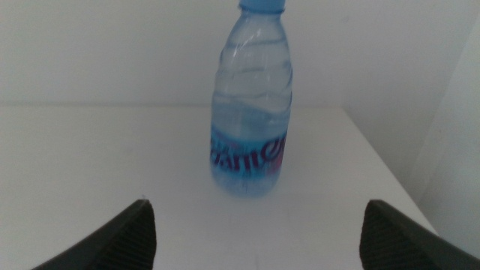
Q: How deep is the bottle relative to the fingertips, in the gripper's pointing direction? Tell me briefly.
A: The bottle lies ahead of the gripper tips, along the gripper axis, by 14.5 centimeters.
